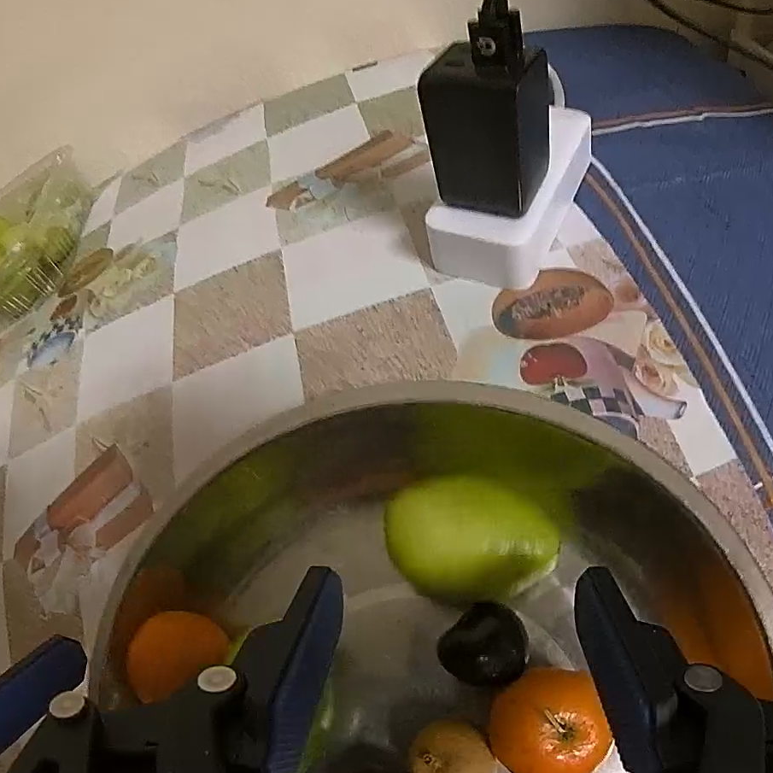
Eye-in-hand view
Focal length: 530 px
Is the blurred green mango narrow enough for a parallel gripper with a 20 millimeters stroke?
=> No.
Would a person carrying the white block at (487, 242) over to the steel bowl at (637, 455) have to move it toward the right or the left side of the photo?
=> Right.
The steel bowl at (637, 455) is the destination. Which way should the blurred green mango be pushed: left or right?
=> Right.
